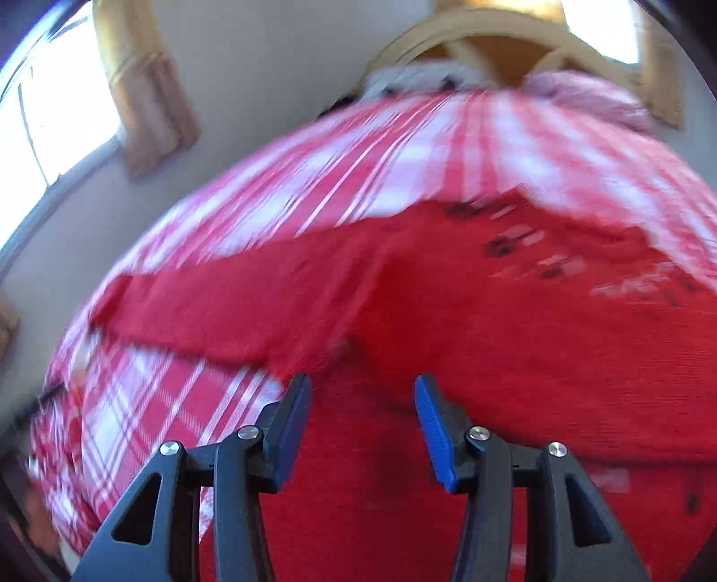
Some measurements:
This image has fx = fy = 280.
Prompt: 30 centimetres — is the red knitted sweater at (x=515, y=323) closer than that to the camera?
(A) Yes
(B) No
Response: A

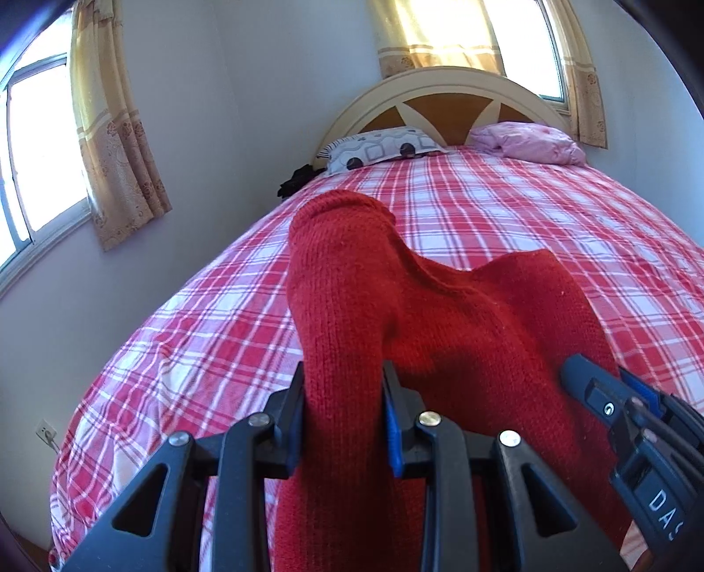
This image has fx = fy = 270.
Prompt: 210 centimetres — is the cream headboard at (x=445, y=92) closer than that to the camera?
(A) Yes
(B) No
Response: A

